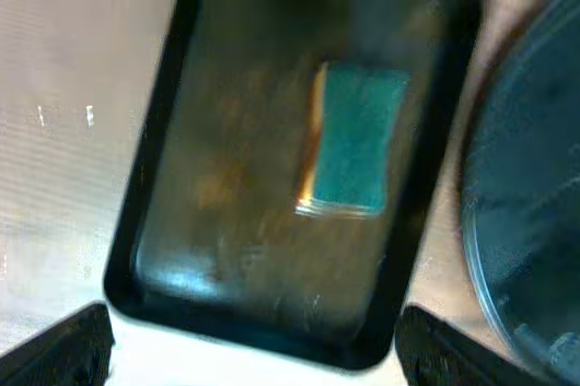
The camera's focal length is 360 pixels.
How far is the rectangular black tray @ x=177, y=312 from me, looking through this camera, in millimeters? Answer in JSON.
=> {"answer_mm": 252}
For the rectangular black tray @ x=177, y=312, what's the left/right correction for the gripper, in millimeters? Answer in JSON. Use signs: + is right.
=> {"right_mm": -54}
